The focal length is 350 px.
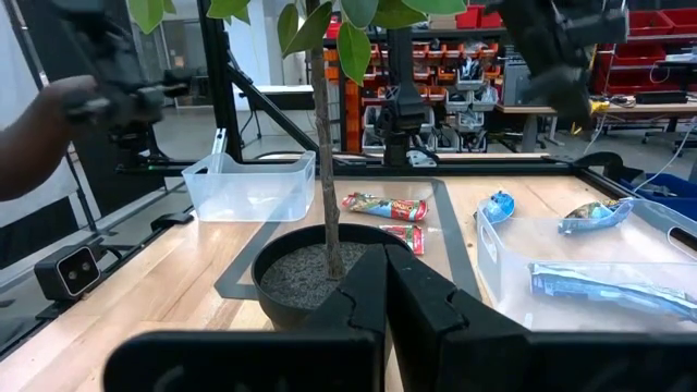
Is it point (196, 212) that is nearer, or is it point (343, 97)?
point (196, 212)

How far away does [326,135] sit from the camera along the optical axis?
0.735 ft

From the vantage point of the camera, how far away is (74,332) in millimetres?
330

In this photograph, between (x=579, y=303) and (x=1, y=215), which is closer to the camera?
(x=579, y=303)

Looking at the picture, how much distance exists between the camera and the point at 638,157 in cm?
330.7

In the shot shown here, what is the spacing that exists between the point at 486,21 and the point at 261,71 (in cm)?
268.9

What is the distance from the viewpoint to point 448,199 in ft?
2.023

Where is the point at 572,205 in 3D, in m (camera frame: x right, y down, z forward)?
(0.366, 0.014, 0.578)

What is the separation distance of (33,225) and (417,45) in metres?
2.443

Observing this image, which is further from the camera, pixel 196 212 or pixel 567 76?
pixel 196 212

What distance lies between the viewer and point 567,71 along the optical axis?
0.432 m

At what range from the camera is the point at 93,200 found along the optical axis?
236.2 cm

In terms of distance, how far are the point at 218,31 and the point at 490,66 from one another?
1.895 metres

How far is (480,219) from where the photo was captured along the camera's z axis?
0.389 m

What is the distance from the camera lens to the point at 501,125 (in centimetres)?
236.9

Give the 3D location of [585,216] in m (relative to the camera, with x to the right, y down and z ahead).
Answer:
(0.336, 0.028, 0.501)

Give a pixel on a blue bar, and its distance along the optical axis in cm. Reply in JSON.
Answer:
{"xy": [610, 288], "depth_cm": 29.1}

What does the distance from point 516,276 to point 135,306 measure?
373 millimetres
